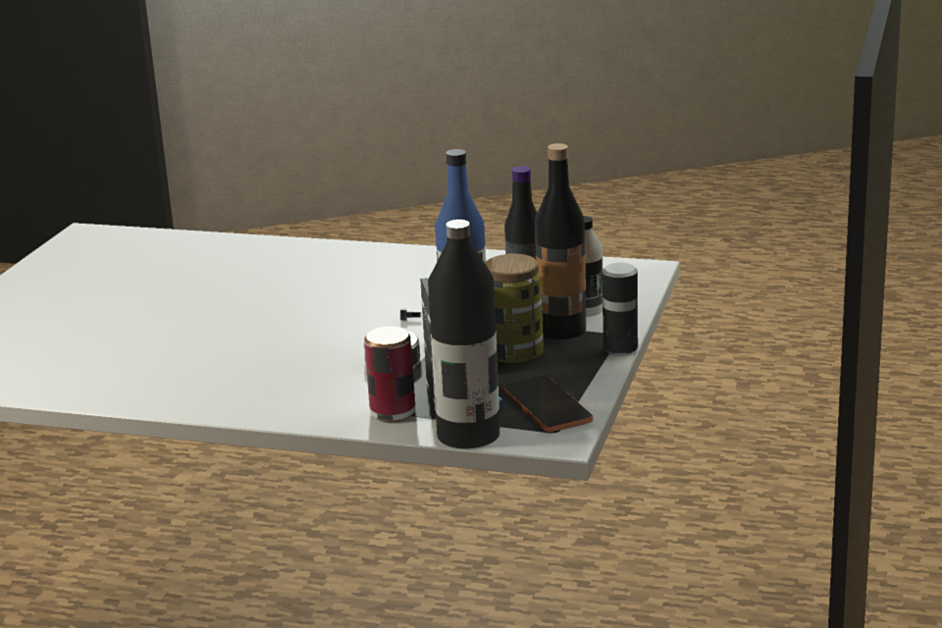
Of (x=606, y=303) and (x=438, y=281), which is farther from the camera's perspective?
(x=606, y=303)

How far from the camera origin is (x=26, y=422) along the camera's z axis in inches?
97.21

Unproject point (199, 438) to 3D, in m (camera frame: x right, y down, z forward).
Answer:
(-0.389, 0.178, 2.392)

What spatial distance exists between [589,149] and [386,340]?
10.799 feet

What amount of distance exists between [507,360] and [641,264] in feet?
1.493

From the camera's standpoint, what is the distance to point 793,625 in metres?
3.176

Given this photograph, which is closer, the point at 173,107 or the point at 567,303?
the point at 567,303

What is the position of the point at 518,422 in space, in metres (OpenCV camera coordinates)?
(0.067, 0.152, 2.344)

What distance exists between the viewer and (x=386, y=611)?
10.760ft

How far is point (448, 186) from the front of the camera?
2519mm

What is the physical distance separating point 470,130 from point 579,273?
9.426 feet

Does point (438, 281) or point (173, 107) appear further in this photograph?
point (173, 107)

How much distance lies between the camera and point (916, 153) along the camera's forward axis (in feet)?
18.677

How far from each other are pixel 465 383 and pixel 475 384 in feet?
0.045

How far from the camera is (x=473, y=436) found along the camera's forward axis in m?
2.272

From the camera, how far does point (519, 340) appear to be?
8.187 feet

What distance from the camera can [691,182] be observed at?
5.528m
